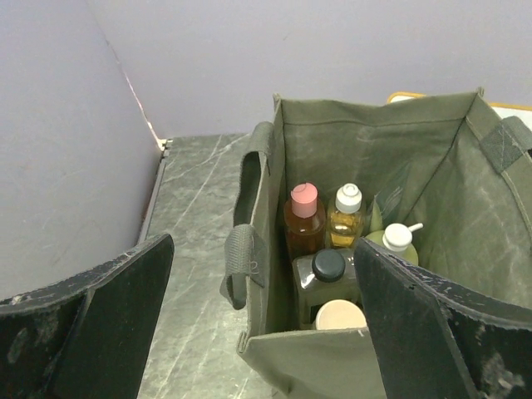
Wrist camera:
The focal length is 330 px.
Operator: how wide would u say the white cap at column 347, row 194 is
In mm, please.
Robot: About 31 millimeters, judging by the image.
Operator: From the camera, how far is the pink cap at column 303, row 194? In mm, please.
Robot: About 379 millimeters.
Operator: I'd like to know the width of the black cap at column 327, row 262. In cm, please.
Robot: Around 3.5 centimeters across.
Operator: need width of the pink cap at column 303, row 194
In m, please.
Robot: Somewhere near 0.029 meters.
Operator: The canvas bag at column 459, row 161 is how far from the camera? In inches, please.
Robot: About 13.3 inches.
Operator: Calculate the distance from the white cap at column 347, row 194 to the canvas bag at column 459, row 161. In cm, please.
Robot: My estimate is 12.2 centimeters.
